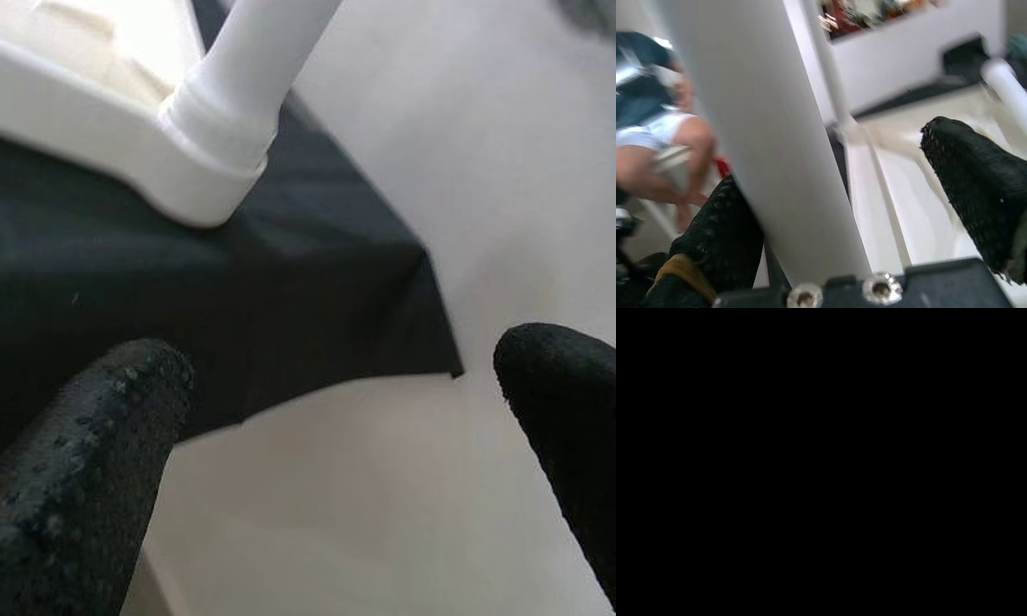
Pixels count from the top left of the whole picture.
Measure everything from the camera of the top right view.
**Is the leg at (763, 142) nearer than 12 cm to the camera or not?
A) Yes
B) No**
A

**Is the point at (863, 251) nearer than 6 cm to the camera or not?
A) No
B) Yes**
A

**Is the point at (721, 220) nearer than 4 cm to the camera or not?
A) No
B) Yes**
A

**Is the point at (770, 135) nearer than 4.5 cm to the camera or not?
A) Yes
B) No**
B

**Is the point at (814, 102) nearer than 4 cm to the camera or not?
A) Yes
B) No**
B

